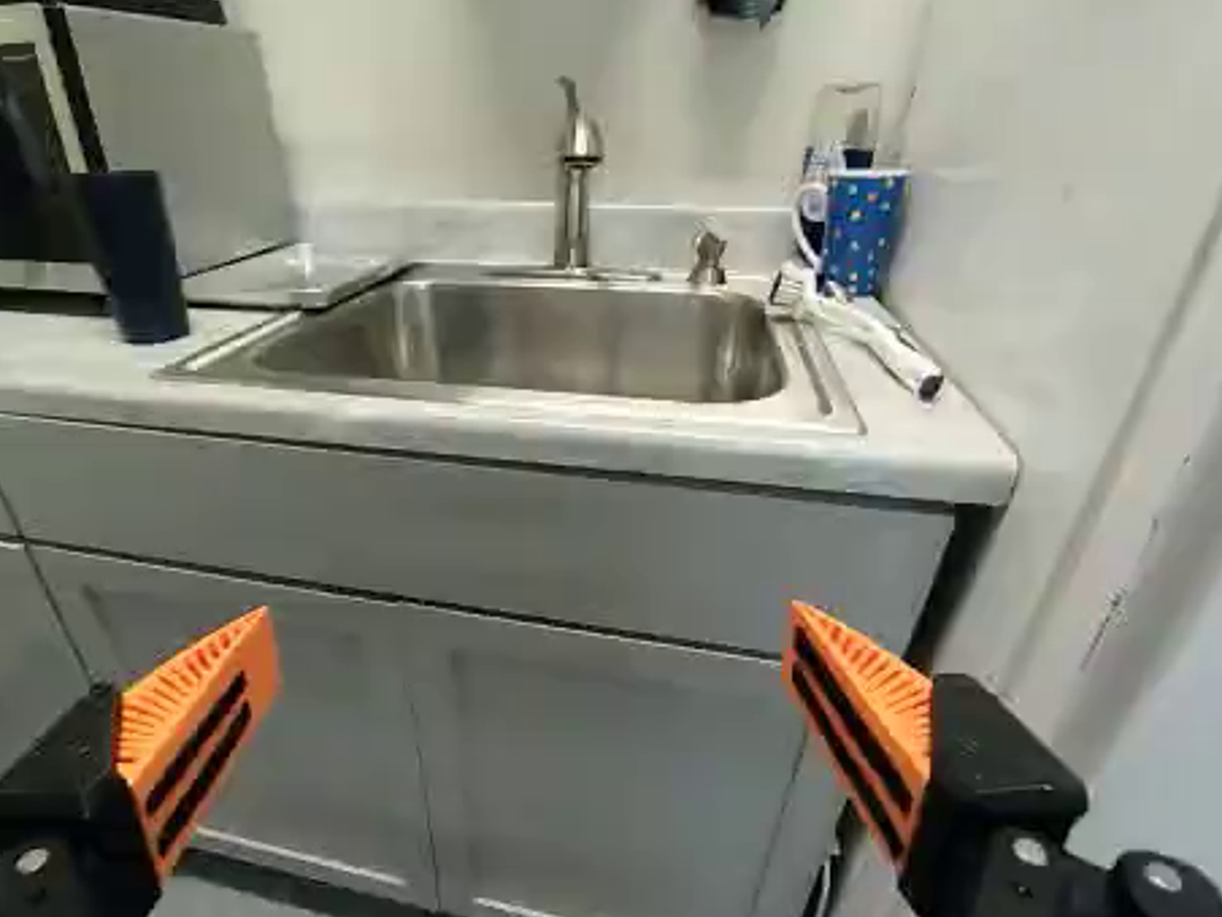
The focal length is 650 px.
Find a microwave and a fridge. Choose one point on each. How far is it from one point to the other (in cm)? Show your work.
Microwave: at (17, 101), depth ≈ 69.3 cm
Fridge: at (1134, 266), depth ≈ 34.3 cm
Difference across the image ≈ 93.3 cm
Depth difference = 69.3 − 34.3 = 35.0 cm
Straight-line distance = √(difference across the image² + depth difference²) = √(93.3² + 35.0²) = 99.6 cm
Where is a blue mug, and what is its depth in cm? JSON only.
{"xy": [858, 198], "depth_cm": 76.2}
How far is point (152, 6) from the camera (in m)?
0.804
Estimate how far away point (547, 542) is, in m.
0.554
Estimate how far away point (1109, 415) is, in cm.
35.1
